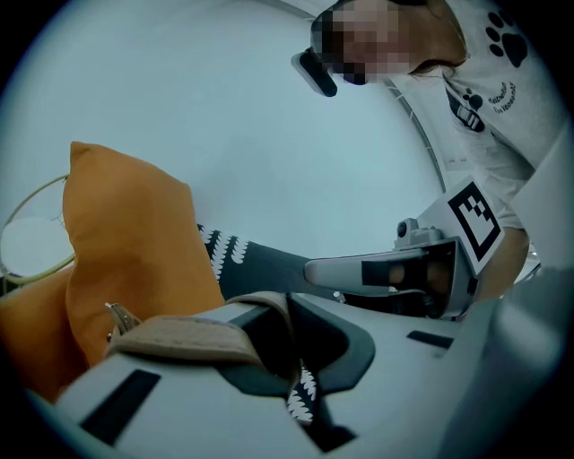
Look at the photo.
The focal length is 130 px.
Guess how far the point at <342, 139> is from the lens.
Options: 72.8 cm | 145.3 cm | 36.5 cm
=> 72.8 cm
Guess how far the point at <175, 284> is from the lens.
Options: 12.5 cm | 19.6 cm
=> 19.6 cm
Guess how far the point at <256, 275> is from the lens.
Options: 49.0 cm | 92.5 cm | 174.5 cm
=> 49.0 cm
Guess how far the point at <230, 200> is from the lens.
Options: 33.3 cm | 51.7 cm
=> 51.7 cm
Guess how far the point at <352, 143> is from the lens.
Options: 48.5 cm | 76.7 cm | 30.7 cm
=> 76.7 cm
Guess how far the point at <205, 183> is from the lens.
Options: 85.1 cm | 26.2 cm | 47.3 cm
=> 47.3 cm
Depth reading at the point at <295, 166>?
Options: 6.5 cm | 62.0 cm | 29.3 cm | 13.8 cm
=> 62.0 cm
